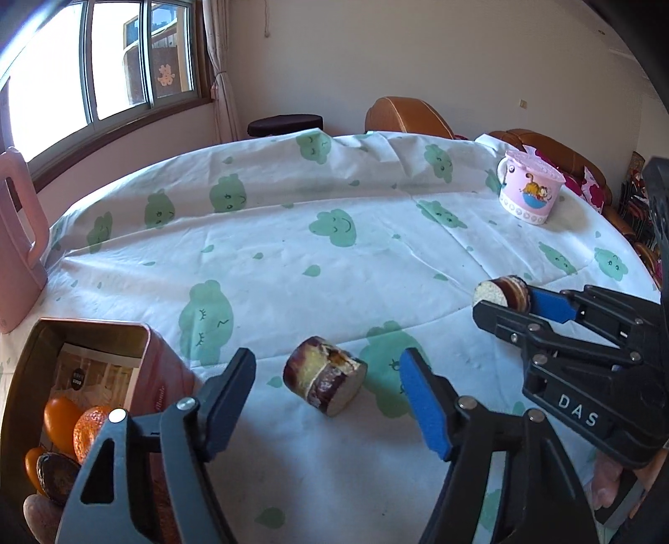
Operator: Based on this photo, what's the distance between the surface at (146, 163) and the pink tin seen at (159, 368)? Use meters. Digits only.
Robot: 1.58
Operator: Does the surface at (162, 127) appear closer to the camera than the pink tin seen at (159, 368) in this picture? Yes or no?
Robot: No.
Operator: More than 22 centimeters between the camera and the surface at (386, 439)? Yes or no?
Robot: No.
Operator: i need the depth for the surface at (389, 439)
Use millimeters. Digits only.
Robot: 111
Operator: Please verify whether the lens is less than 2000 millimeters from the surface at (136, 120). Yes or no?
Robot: Yes.
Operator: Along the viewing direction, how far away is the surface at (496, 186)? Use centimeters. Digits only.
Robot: 33
